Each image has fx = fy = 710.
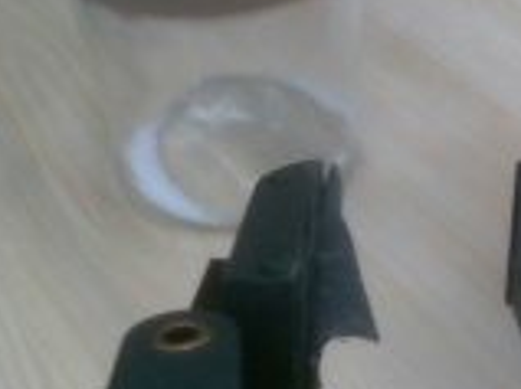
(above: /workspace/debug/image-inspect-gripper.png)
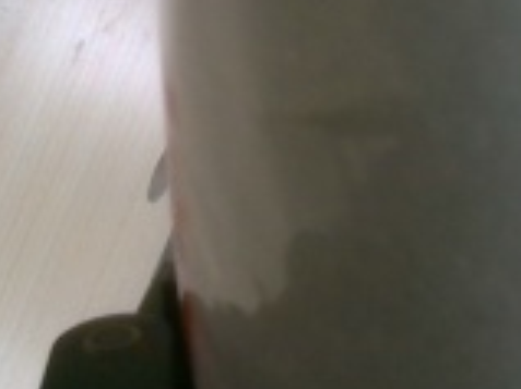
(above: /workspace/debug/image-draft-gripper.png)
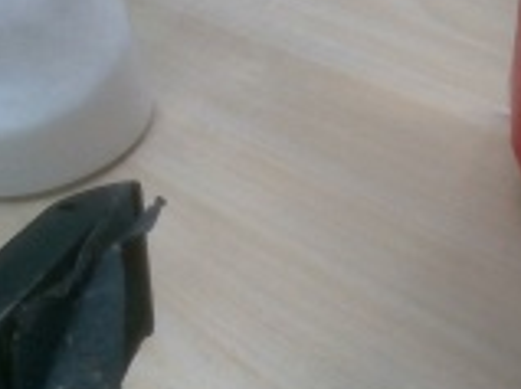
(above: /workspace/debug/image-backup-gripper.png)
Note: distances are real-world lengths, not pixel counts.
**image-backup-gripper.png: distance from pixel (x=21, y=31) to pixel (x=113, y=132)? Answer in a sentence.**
Taking depth into account, pixel (x=21, y=31) and pixel (x=113, y=132) are 46 mm apart.

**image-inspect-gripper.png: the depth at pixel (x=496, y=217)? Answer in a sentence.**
In camera coordinates, pixel (x=496, y=217) has a depth of 212 mm.

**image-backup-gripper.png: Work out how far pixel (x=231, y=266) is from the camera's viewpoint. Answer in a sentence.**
The distance between the lens and pixel (x=231, y=266) is 207 mm.

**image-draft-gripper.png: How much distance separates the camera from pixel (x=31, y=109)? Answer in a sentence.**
From the lens, pixel (x=31, y=109) is about 307 mm away.

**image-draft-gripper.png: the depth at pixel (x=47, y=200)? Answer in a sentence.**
The range from the camera to pixel (x=47, y=200) is 361 mm.

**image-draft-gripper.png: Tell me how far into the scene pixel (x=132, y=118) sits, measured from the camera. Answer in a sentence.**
Seen from the camera, pixel (x=132, y=118) lies at a depth of 418 mm.

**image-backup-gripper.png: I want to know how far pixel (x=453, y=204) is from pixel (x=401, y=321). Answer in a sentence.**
As the crow flies, pixel (x=453, y=204) to pixel (x=401, y=321) is 47 mm.

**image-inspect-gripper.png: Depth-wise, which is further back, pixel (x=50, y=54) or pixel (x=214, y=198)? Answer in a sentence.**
Checking pixel (x=50, y=54) against pixel (x=214, y=198), the farther from the camera turns out to be pixel (x=50, y=54).

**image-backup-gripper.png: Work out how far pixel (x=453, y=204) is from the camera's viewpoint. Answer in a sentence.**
Pixel (x=453, y=204) lies at roughly 213 mm from the camera.

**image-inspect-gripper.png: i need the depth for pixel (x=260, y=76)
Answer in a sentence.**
Pixel (x=260, y=76) appears at a camera distance of 179 mm.

